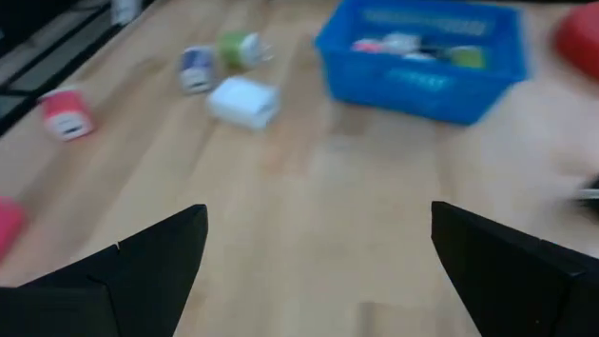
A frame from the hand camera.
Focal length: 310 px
Query: How far apart are the point at 502,68 and the point at 345,269 in real space, point to point?
[A] 57.8 in
[B] 29.9 in
[C] 8.0 in
[D] 15.4 in
Result: [C] 8.0 in
Query: How far apart are the point at 49,220 and the point at 54,227 in real space, point to point? (in inches)
Result: 0.3 in
Query: How far apart are the point at 524,314 and the point at 17,121 in real space, point to point?
[A] 15.2 in
[B] 27.2 in
[C] 4.8 in
[D] 8.5 in
Result: [A] 15.2 in
Query: please estimate depth for the point at 502,68
[A] 4.6 in
[B] 9.6 in
[C] 20.1 in
[D] 2.2 in
Result: [B] 9.6 in
Query: the depth at the point at 213,95?
[A] 19.8 in
[B] 5.3 in
[C] 10.3 in
Result: [C] 10.3 in
Query: How far into the scene is the point at 54,227, counting from the camera?
[A] 4.1 in
[B] 16.7 in
[C] 8.3 in
[D] 2.0 in
Result: [C] 8.3 in
Query: Is the gap between the camera and the point at 524,314 smaller than 1.8 in?
[A] Yes
[B] No
Result: [B] No
Query: Depth to the point at 17,121, please.
[A] 11.1 in
[B] 22.2 in
[C] 2.8 in
[D] 5.6 in
Result: [A] 11.1 in
